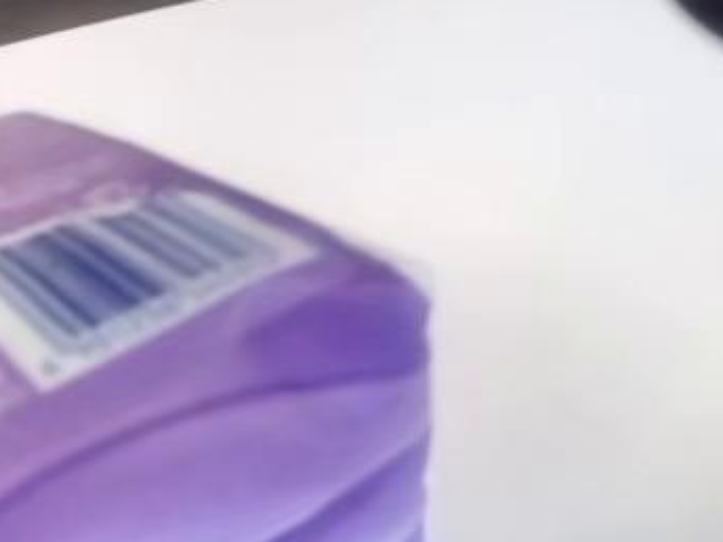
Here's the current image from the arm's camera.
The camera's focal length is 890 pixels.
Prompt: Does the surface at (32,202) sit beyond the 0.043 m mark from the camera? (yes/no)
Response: Yes.

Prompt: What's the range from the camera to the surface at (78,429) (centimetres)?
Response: 6.7 cm.

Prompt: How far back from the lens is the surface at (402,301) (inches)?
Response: 3.5 in.

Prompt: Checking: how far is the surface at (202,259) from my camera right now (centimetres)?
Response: 8.6 cm.

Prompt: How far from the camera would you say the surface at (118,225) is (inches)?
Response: 3.6 in.

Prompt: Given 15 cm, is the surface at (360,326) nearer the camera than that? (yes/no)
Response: Yes.

